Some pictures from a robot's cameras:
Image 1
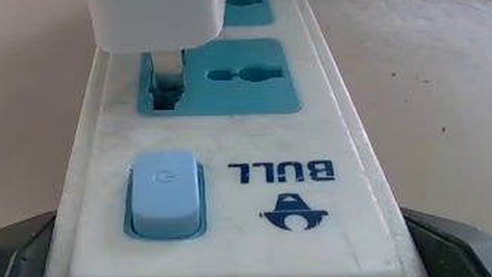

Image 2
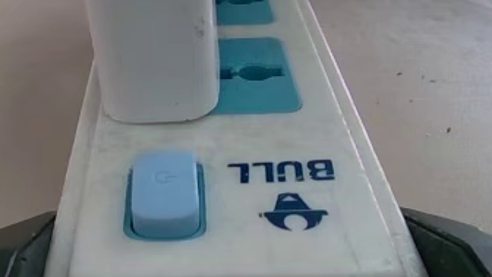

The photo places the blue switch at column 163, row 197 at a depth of 9.2 cm.
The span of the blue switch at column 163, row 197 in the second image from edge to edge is 1.2 cm.
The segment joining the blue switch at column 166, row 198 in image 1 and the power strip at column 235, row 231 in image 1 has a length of 1.2 cm.
